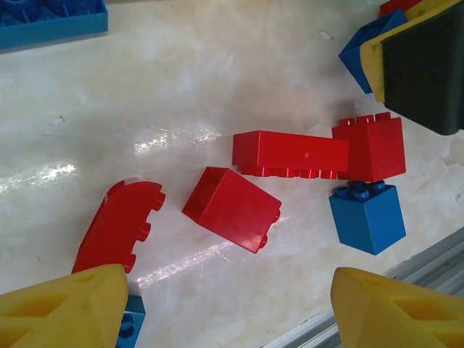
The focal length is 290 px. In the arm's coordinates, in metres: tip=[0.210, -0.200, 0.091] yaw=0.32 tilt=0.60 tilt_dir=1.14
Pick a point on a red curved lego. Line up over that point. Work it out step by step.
Red curved lego: at (119, 224)
Spot straight below the gripper: (172, 232)
Offset right in the picture ~ -0.031 m
Offset up in the picture ~ 0.012 m
Picture right, in the arm's axes = (cos(yaw), sin(yaw)) = (cos(0.32), sin(0.32)) = (0.949, 0.315)
Picture up, in the arm's axes = (-sin(yaw), cos(yaw)) = (-0.315, 0.949)
Move = offset right * picture right + offset up * picture up = -0.031 * (0.949, 0.315) + 0.012 * (-0.315, 0.949) = (-0.033, 0.002) m
Target = tip + move = (0.210, -0.200) + (-0.033, 0.002) = (0.177, -0.198) m
Distance to move = sqrt((-0.033)**2 + 0.002**2) = 0.033 m
Already lined up (within 0.02 m)? 0.033 >= 0.02, so no
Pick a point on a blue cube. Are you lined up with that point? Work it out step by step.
Blue cube: at (134, 313)
Spot straight below the gripper: (172, 232)
Offset right in the picture ~ -0.023 m
Offset up in the picture ~ -0.035 m
Picture right, in the arm's axes = (cos(yaw), sin(yaw)) = (cos(0.32), sin(0.32)) = (0.949, 0.315)
Picture up, in the arm's axes = (-sin(yaw), cos(yaw)) = (-0.315, 0.949)
Move = offset right * picture right + offset up * picture up = -0.023 * (0.949, 0.315) + (-0.035) * (-0.315, 0.949) = (-0.011, -0.040) m
Target = tip + move = (0.210, -0.200) + (-0.011, -0.040) = (0.199, -0.240) m
Distance to move = sqrt((-0.011)**2 + (-0.040)**2) = 0.041 m
Lined up (within 0.02 m)? 0.041 >= 0.02, so no
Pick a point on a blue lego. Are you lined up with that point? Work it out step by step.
Blue lego: at (366, 209)
Spot straight below the gripper: (172, 232)
Offset right in the picture ~ 0.117 m
Offset up in the picture ~ 0.011 m
Picture right, in the arm's axes = (cos(yaw), sin(yaw)) = (cos(0.32), sin(0.32)) = (0.949, 0.315)
Picture up, in the arm's axes = (-sin(yaw), cos(yaw)) = (-0.315, 0.949)
Move = offset right * picture right + offset up * picture up = 0.117 * (0.949, 0.315) + 0.011 * (-0.315, 0.949) = (0.108, 0.047) m
Target = tip + move = (0.210, -0.200) + (0.108, 0.047) = (0.318, -0.153) m
Distance to move = sqrt(0.108**2 + 0.047**2) = 0.118 m
Lined up (within 0.02 m)? 0.118 >= 0.02, so no
